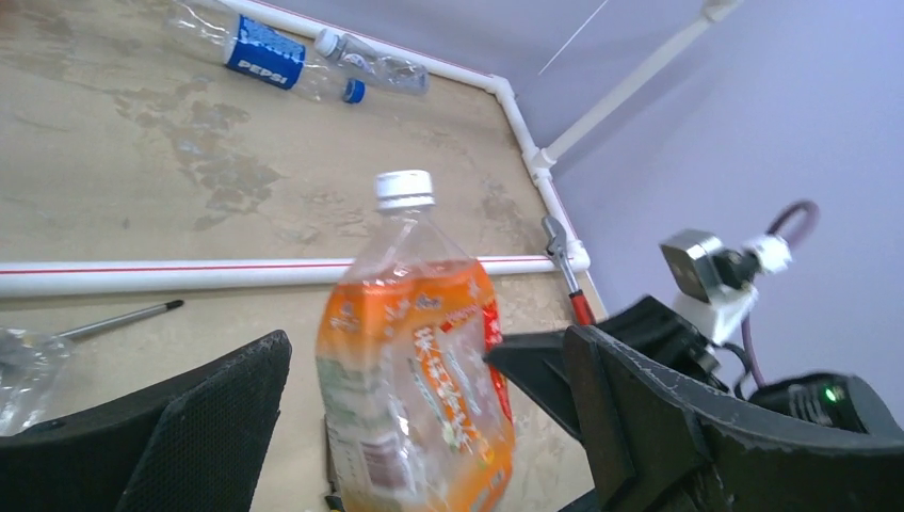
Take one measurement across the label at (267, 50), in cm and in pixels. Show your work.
Actual size ≈ 5.7 cm
Edge pixels: (257, 78), (275, 31)
Apparent size = √((275 − 257)² + (78 − 31)²) = 50 px
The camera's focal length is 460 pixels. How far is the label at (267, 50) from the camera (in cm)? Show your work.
Distance = focal length × actual size / apparent size = 460 × 5.7 / 50 = 52.4 cm
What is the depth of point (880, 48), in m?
0.525
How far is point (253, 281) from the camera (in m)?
0.423
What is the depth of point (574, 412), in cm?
26.7
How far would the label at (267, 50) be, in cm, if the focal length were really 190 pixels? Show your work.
Distance = focal length × actual size / apparent size = 190 × 5.7 / 50 = 21.7 cm
